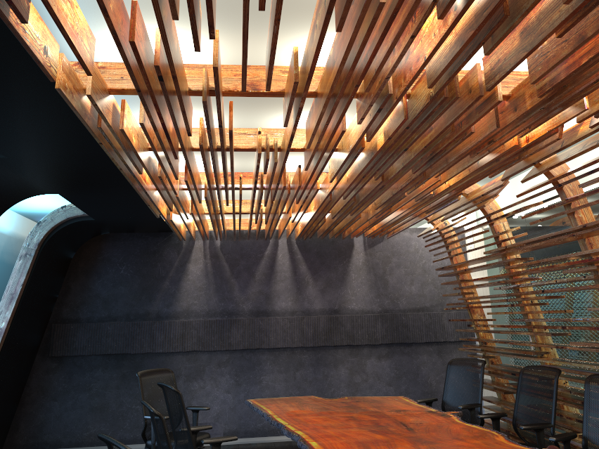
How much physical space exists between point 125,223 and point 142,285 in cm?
143

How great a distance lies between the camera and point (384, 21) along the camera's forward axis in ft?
8.47

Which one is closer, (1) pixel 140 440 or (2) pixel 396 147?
(2) pixel 396 147

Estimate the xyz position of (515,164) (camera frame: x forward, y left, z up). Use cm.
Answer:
(554, -197, 54)

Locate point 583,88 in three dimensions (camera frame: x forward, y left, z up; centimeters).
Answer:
(338, -162, 76)

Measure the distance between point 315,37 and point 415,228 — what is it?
25.6 ft

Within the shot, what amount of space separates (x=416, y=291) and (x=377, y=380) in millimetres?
1475

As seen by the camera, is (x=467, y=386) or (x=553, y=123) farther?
(x=467, y=386)

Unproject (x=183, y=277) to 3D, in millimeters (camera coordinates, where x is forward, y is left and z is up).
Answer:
(9856, 1781, -789)

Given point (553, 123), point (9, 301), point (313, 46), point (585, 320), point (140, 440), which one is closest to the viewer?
point (313, 46)

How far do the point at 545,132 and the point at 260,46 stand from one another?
2106 millimetres

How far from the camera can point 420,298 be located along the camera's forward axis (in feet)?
33.3

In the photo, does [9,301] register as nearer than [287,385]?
Yes

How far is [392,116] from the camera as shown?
163 inches

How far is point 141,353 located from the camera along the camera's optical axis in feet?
31.6

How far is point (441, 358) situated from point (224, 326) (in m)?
3.42

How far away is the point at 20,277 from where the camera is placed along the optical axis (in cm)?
804

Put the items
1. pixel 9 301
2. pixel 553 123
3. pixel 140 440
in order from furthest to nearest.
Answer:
pixel 140 440 → pixel 9 301 → pixel 553 123

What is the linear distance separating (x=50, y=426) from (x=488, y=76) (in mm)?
8408

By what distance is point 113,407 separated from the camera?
31.2ft

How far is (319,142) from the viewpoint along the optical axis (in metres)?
4.40

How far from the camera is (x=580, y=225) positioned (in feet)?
16.5

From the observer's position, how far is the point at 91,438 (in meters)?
9.43
